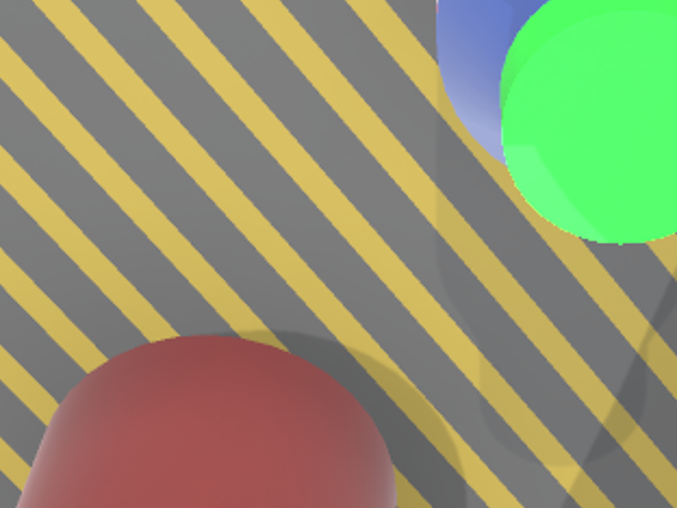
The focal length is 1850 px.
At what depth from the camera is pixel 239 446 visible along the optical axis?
32.7 cm

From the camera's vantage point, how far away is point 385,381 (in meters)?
0.363

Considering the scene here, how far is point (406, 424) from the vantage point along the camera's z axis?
1.206 feet

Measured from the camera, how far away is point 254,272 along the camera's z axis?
355mm

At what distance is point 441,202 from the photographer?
1.135ft

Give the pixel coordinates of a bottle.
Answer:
(602, 1)
